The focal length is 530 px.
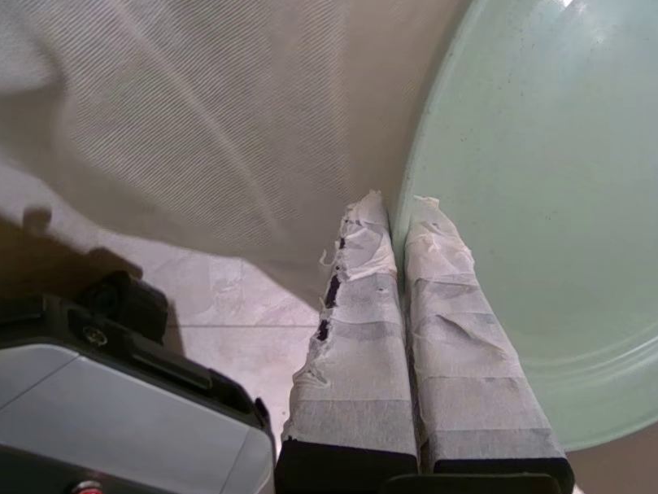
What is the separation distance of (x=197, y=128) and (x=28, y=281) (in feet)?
1.83

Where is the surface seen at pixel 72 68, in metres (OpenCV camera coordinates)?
(-0.063, -0.044, 0.132)

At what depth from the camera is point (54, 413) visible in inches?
16.19

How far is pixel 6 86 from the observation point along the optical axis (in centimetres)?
13.5

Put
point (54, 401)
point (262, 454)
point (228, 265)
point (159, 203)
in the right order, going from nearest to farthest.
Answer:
point (159, 203) < point (54, 401) < point (262, 454) < point (228, 265)

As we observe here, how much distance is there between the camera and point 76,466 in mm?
439

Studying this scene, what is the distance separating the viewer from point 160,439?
463 mm

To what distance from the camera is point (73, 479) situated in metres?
0.44

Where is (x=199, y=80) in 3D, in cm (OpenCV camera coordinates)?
(-3.3, -4.3, 13.7)

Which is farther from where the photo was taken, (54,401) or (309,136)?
(54,401)

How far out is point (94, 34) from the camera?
12.6 centimetres

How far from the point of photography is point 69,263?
621 mm

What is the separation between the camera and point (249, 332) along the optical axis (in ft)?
2.51

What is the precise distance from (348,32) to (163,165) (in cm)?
6.5

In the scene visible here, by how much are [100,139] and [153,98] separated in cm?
2.2

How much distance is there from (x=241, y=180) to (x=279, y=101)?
0.091 feet

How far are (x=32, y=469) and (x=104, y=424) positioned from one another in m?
0.06

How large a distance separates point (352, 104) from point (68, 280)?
22.70 inches

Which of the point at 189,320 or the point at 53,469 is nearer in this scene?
the point at 53,469

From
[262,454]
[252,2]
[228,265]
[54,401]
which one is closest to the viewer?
[252,2]

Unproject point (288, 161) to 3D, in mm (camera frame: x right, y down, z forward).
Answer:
(-12, -25, 153)

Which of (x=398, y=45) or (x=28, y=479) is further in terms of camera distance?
(x=28, y=479)

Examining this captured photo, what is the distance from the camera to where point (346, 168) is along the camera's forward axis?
157 mm
